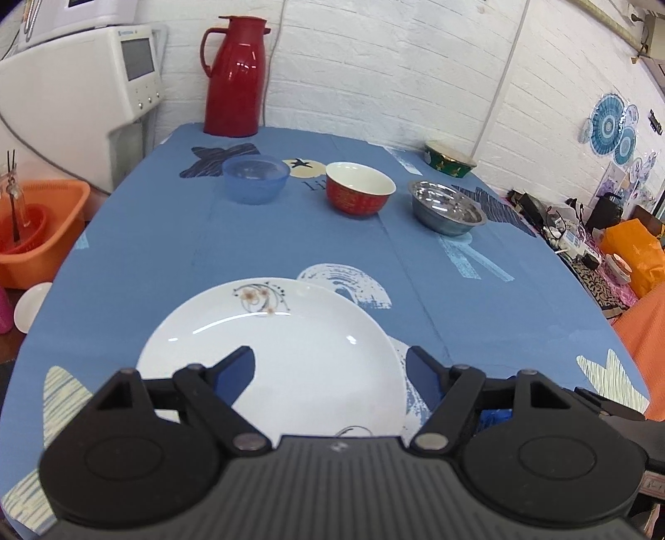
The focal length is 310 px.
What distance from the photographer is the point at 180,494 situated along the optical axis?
0.130ft

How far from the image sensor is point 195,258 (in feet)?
1.012

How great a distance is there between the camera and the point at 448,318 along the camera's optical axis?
13.23 inches

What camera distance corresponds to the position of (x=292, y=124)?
753mm

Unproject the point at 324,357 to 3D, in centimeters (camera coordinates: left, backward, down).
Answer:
(1.4, -23.5, 6.3)

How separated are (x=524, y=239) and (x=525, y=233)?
0.148 ft

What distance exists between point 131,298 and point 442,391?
278 millimetres

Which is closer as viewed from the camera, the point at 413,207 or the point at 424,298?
the point at 424,298

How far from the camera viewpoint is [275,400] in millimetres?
206

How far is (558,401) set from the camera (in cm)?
6.9

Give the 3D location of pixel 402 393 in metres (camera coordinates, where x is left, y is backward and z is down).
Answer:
(-0.040, -0.197, 0.079)

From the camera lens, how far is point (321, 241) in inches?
15.25

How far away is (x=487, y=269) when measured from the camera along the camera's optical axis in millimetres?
443

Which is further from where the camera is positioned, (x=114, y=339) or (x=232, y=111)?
(x=232, y=111)

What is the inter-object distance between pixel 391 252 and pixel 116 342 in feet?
1.106

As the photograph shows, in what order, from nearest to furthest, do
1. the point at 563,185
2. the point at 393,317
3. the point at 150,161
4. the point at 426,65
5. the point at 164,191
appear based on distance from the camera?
1. the point at 393,317
2. the point at 164,191
3. the point at 150,161
4. the point at 426,65
5. the point at 563,185

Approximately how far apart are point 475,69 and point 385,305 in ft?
2.698

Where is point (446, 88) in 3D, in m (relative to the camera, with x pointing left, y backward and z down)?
(-0.300, -0.745, -0.544)

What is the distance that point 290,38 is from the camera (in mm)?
589

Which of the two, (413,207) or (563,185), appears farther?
(563,185)

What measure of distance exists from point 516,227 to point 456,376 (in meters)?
0.658

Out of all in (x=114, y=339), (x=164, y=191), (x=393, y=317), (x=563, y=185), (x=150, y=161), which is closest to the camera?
(x=114, y=339)

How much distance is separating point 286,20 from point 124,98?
425 millimetres
